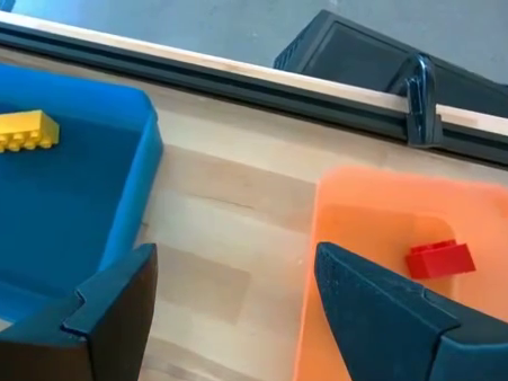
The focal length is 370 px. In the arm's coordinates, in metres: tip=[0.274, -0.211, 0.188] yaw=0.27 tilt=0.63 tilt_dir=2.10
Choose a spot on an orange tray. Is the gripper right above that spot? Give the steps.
Orange tray: pixel (416, 214)
Spot straight below the gripper: (269, 284)
Gap right in the image ≈ 0.117 m
Gap up in the image ≈ 0.053 m
Image right, in the arm's axes = (cos(yaw), sin(yaw)) = (cos(0.27), sin(0.27)) = (0.964, 0.267)
Image up, in the arm's axes = (-sin(yaw), cos(yaw)) = (-0.267, 0.964)
Move = gap right × image right + gap up × image up = 0.117 × (0.964, 0.267) + 0.053 × (-0.267, 0.964) = (0.099, 0.082) m
Target = tip + move = (0.274, -0.211) + (0.099, 0.082) = (0.373, -0.129) m
Distance to move = √(0.099² + 0.082²) = 0.129 m
Lined up (within 0.02 m)? 0.129 ≥ 0.02, so no
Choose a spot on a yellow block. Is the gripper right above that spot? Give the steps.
Yellow block: pixel (16, 129)
Spot straight below the gripper: (269, 284)
Gap right in the image ≈ -0.214 m
Gap up in the image ≈ 0.132 m
Image right, in the arm's axes = (cos(yaw), sin(yaw)) = (cos(0.27), sin(0.27)) = (0.964, 0.267)
Image up, in the arm's axes = (-sin(yaw), cos(yaw)) = (-0.267, 0.964)
Move = gap right × image right + gap up × image up = -0.214 × (0.964, 0.267) + 0.132 × (-0.267, 0.964) = (-0.242, 0.070) m
Target = tip + move = (0.274, -0.211) + (-0.242, 0.070) = (0.032, -0.141) m
Distance to move = √((-0.242)² + 0.070²) = 0.252 m
Lined up (within 0.02 m)? 0.252 ≥ 0.02, so no
